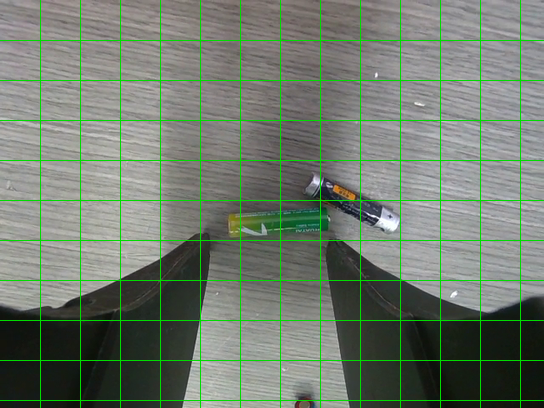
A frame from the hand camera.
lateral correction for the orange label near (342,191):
Right
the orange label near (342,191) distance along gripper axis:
1.0 centimeters
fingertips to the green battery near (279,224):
1.5 centimeters
